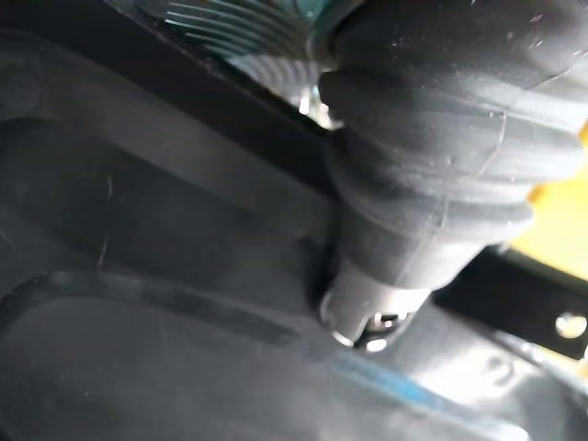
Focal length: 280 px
Query: Estimate the distance from the camera to the spot at column 496, row 174. (in centimetres) Leave out the unit.
Result: 6.7
Query: Along the viewing direction, how far away is the spot at column 98, row 39 (centimetres)? Leave out the unit.
Result: 8.3
Query: What's the range from the camera to the spot at column 159, row 79 (centimetres)? Leave out the unit.
Result: 7.7
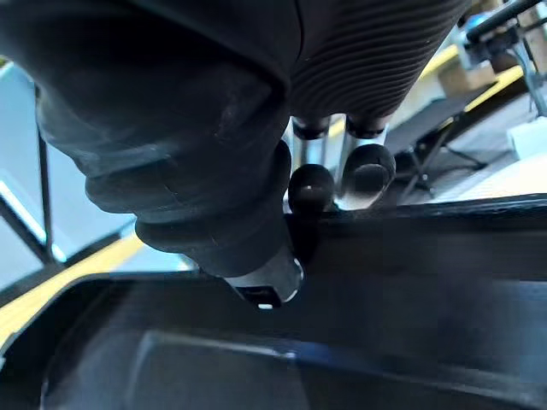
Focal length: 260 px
Query: Estimate the distance from the camera to the spot at column 278, row 237. (in centimetres) Leave out the unit.
Result: 8.7
Query: Along the viewing direction, how far away is the spot at column 81, row 317 (centimetres)? Leave out the unit.
Result: 16.6
Query: What's the range from the camera to the spot at column 73, row 319 (centimetres)? Leave out the unit.
Result: 16.5
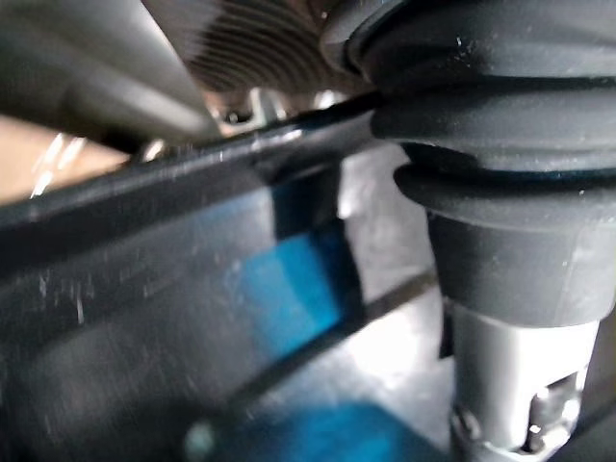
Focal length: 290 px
Query: Estimate the distance from the camera to the spot at column 13, row 348. (in centimetres) Leave out the unit.
Result: 8.8
Query: Along the viewing direction, how far away is the spot at column 5, row 312 (centimetres)? Leave out the unit.
Result: 8.7
Query: What's the range from the camera to the spot at column 119, row 213 (centimetres)? Leave out the unit.
Result: 7.9
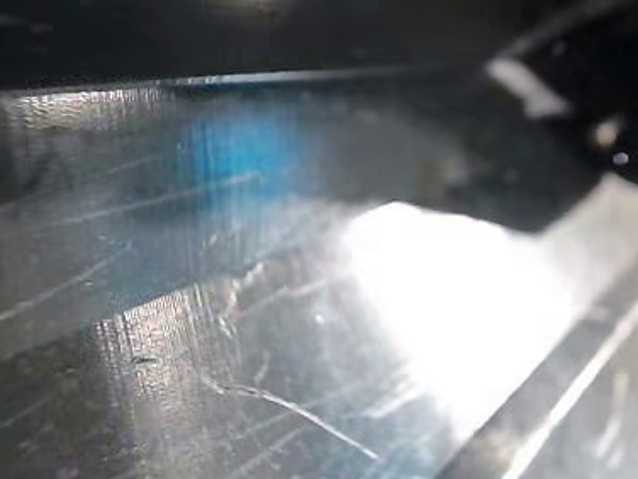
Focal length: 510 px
Query: Estimate the distance from the camera to the spot at column 5, row 323. (in centimetres) Leave out the unit.
Result: 9.9
Query: Along the viewing direction, how far away is the spot at column 48, row 92 (centimetres)? Leave out the unit.
Result: 10.4
Query: What's the range from the camera to the spot at column 58, row 272 (centimetres)? Leave out the unit.
Result: 10.1
